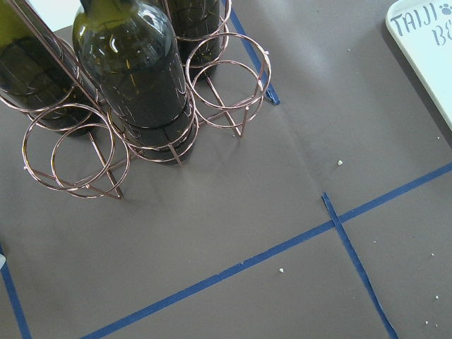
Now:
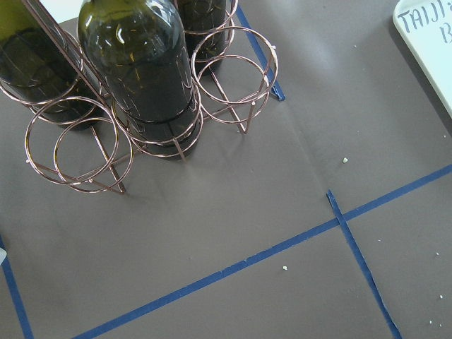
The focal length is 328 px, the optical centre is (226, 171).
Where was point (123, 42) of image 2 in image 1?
[116, 51]
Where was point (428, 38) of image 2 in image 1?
[421, 41]
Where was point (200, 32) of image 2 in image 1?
[195, 39]
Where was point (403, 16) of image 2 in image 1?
[396, 20]
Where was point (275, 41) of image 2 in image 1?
[269, 46]
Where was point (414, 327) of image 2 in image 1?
[410, 327]
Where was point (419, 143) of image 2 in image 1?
[413, 145]
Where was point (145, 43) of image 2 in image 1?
[138, 52]
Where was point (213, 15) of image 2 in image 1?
[207, 21]
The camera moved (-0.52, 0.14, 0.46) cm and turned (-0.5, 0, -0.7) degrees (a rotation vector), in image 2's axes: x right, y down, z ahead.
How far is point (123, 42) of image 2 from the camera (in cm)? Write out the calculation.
Match in image 1: (116, 51)
Lens distortion: small
Corrected for the turn = (116, 51) rotated by (0.5, 0, 0.7) degrees = (117, 46)
Disparity in x = 117 - 123 = -6 px, too small to triangulate
Estimated depth ~ 21.5 cm
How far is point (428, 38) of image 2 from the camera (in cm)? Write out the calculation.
Match in image 1: (421, 41)
Lens distortion: small
Corrected for the turn = (421, 41) rotated by (0.5, 0, 0.7) degrees = (423, 40)
Disparity in x = 423 - 428 = -5 px, too small to triangulate
Estimated depth ~ 47.8 cm
